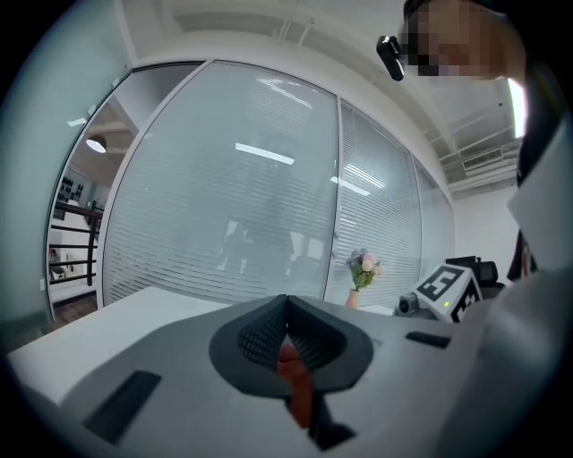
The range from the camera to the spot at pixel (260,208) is 22.4 inches.
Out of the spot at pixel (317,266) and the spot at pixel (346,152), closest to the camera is the spot at pixel (317,266).
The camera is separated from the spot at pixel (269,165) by 23.6 inches.
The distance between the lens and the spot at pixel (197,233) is 19.0 inches.
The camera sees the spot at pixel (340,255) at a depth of 26.1 inches.
